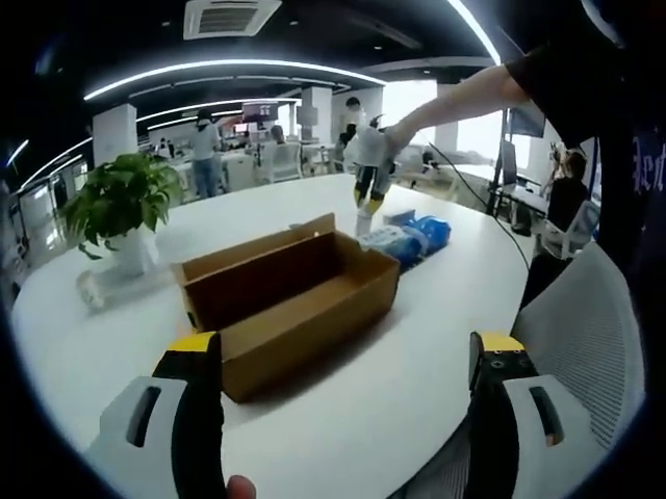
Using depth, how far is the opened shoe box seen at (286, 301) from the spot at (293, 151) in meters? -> 2.92
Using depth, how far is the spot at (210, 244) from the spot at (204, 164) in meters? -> 2.34
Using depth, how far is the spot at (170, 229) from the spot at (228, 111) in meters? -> 6.40
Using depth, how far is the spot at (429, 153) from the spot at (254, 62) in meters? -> 4.18
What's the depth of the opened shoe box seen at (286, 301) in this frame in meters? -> 0.36
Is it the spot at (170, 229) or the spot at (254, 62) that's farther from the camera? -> spot at (254, 62)
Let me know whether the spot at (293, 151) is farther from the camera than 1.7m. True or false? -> True.
